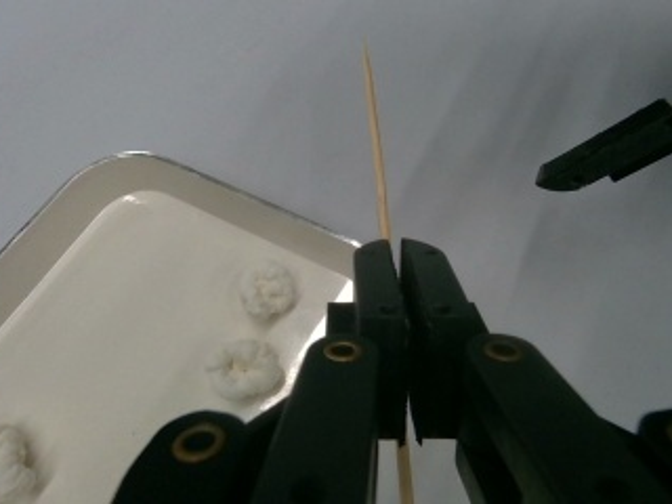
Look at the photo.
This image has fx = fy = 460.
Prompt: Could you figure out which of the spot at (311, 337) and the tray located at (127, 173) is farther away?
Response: The tray located at (127, 173).

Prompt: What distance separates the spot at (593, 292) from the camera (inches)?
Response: 6.8 in.

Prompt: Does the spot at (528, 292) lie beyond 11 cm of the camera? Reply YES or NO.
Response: YES.

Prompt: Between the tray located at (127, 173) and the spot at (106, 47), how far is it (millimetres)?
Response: 108 mm.

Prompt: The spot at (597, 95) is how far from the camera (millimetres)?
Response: 218 mm.

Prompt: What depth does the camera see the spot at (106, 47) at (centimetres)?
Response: 25.5 cm.

